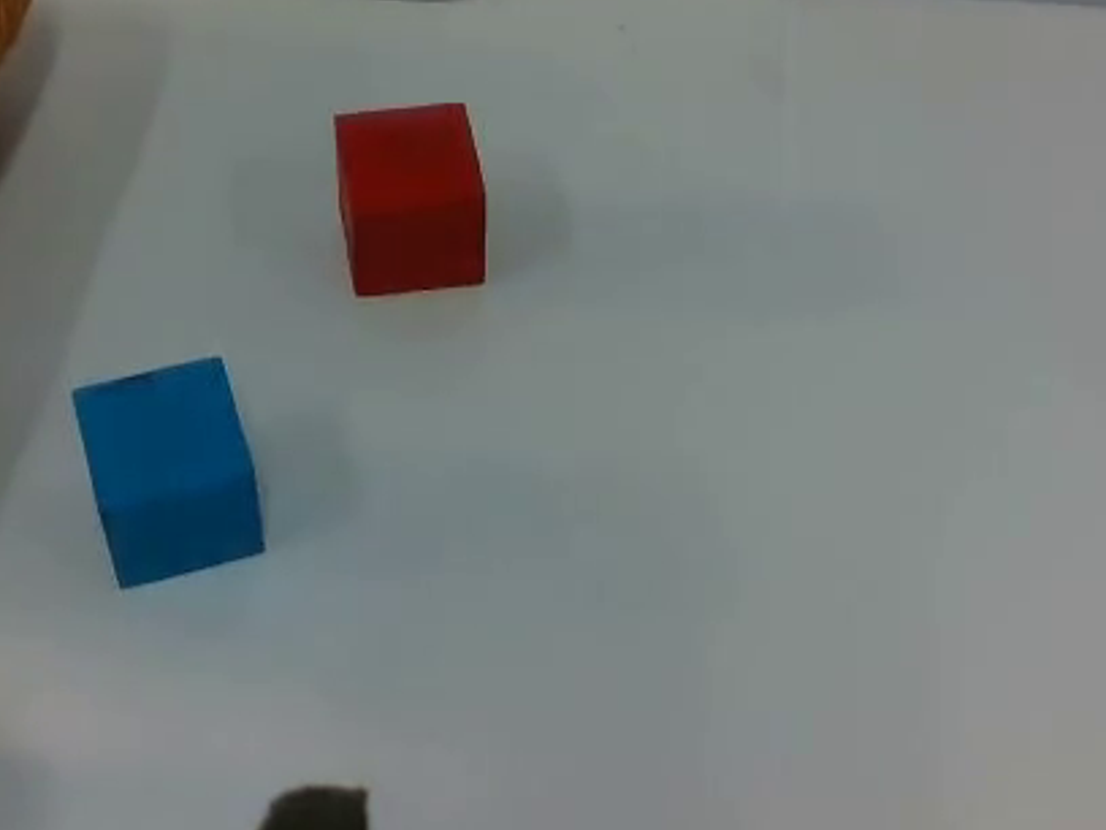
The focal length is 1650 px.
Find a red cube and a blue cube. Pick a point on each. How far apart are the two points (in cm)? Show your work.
Red cube: at (410, 191), depth ≈ 58.3 cm
Blue cube: at (164, 440), depth ≈ 52.0 cm
Gap across the image ≈ 11.7 cm
Depth gap = 58.3 - 52.0 = 6.3 cm
Distance = √(gap across the image² + depth gap²) = √(11.7² + 6.3²) = 13.3 cm
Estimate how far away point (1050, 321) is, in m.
0.615
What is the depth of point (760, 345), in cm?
60.7
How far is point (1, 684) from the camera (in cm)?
52.4
